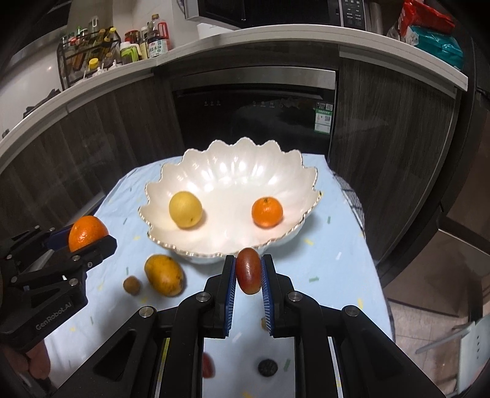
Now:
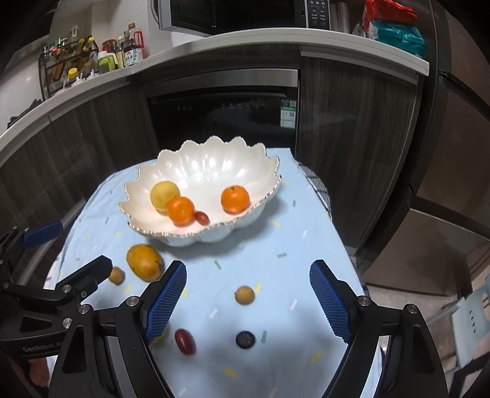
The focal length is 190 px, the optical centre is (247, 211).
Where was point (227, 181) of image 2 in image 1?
[258, 188]
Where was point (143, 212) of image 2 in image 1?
[165, 219]
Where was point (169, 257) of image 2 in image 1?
[192, 271]
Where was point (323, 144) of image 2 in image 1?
[358, 151]
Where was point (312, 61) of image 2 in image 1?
[351, 64]
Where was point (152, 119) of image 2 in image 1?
[177, 112]
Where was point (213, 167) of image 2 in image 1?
[243, 172]
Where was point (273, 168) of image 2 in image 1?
[310, 180]
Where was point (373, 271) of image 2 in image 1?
[393, 286]
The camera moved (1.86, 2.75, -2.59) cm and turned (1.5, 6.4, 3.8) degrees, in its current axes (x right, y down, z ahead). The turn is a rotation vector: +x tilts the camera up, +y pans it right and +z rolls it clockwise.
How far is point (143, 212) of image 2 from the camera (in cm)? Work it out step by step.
In image 1: (165, 219)
Lens distortion: too large to triangulate
Depth ≈ 30.3 cm
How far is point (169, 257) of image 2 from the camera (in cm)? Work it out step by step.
In image 1: (192, 271)
Lens distortion: too large to triangulate
Depth ≈ 26.6 cm
